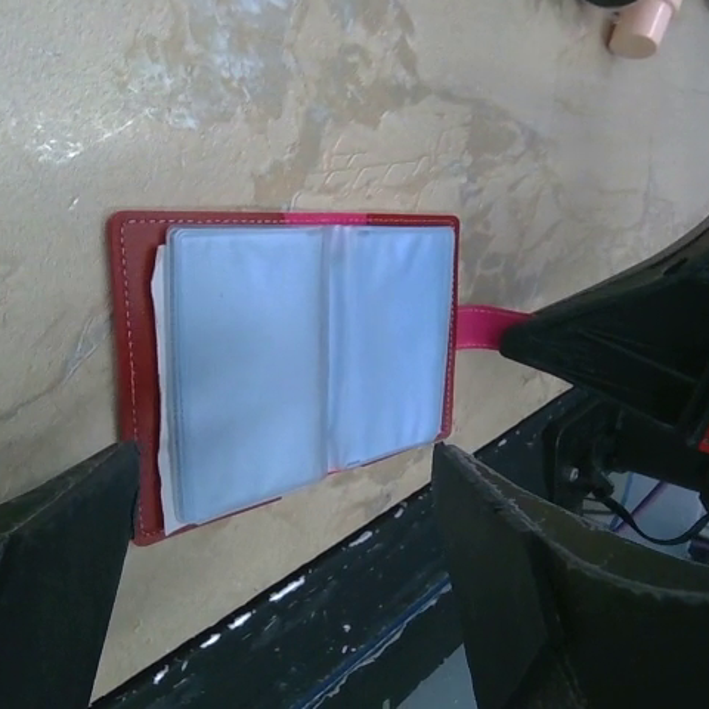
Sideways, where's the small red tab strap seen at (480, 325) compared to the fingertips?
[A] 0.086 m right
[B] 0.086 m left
A
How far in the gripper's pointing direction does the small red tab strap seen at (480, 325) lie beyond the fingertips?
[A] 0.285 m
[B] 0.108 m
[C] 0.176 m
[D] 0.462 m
B
